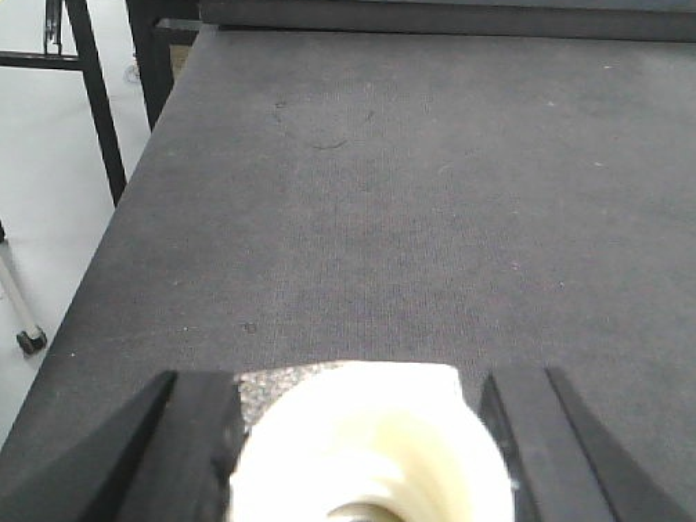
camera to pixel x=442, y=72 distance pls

About 804 millimeters.

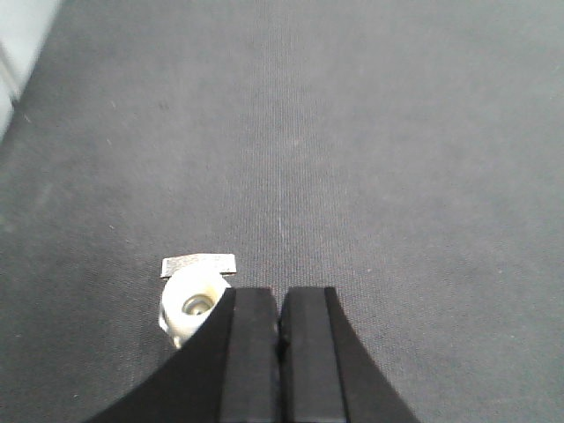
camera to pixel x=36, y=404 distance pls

About 286 millimeters.

